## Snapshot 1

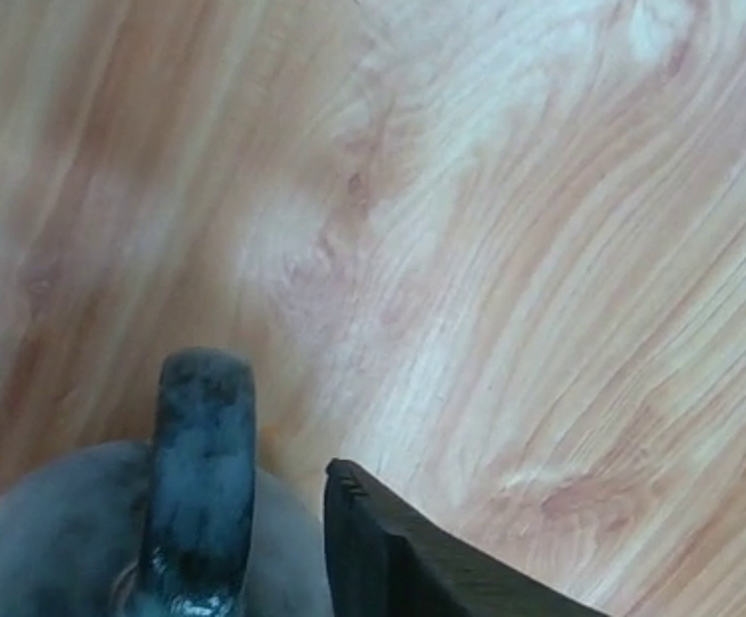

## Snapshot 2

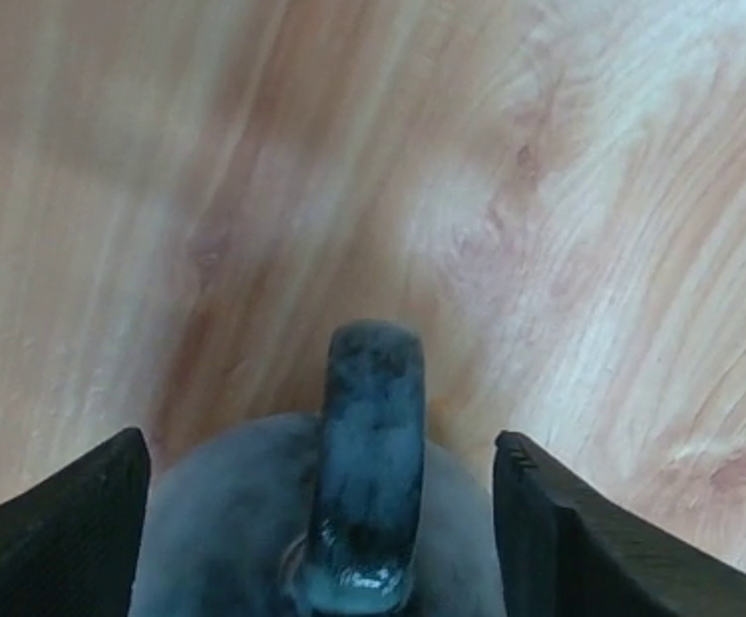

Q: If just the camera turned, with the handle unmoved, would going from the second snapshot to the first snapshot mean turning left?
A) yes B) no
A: B
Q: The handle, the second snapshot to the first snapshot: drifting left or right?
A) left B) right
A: A
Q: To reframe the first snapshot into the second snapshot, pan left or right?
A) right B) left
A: B
